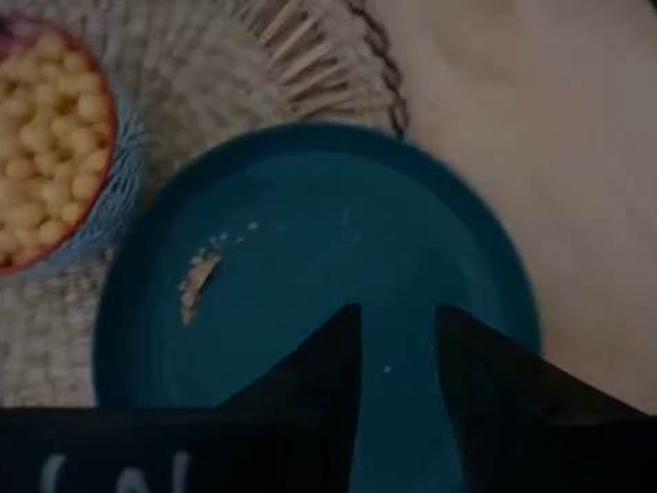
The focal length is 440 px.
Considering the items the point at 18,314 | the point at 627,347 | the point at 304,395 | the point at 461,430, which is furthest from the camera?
the point at 18,314

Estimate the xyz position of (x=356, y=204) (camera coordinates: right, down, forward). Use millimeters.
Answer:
(14, -21, 221)

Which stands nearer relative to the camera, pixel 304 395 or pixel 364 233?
pixel 304 395

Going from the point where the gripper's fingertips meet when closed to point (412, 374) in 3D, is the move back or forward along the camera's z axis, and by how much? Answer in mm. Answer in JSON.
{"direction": "forward", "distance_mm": 98}

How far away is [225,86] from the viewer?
251 millimetres

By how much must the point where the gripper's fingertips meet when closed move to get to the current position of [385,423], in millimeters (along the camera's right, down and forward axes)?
(7, 63, 97)

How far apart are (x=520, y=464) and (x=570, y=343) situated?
0.159 metres

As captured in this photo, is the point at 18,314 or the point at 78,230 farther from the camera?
the point at 18,314

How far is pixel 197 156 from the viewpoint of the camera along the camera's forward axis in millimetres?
226

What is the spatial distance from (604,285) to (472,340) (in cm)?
15.3

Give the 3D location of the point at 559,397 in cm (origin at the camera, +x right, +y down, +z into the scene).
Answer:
(3.2, 2.1, 5.9)

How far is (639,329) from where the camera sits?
0.620 feet

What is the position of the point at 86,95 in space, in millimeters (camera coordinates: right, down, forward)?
(-107, -67, 206)

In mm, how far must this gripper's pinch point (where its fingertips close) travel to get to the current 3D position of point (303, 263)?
119

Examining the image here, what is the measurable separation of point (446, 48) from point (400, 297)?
13.4 centimetres

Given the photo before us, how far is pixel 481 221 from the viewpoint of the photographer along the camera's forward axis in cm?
20.4

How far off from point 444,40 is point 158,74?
0.162 metres

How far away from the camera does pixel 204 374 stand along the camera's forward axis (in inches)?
8.72

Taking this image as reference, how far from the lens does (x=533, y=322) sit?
19.1 cm

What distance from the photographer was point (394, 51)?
0.236 meters

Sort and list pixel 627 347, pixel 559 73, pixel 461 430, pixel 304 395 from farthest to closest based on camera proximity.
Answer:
pixel 559 73 → pixel 627 347 → pixel 461 430 → pixel 304 395

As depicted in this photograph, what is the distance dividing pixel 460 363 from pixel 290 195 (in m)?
0.159

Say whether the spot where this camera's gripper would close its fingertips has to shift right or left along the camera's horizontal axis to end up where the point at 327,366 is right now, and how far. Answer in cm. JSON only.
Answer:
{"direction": "left", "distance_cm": 1.9}

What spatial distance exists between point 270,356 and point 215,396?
0.033m

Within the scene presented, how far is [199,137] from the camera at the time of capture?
0.818ft

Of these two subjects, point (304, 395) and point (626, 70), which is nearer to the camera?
point (304, 395)

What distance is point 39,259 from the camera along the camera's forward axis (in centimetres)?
20.0
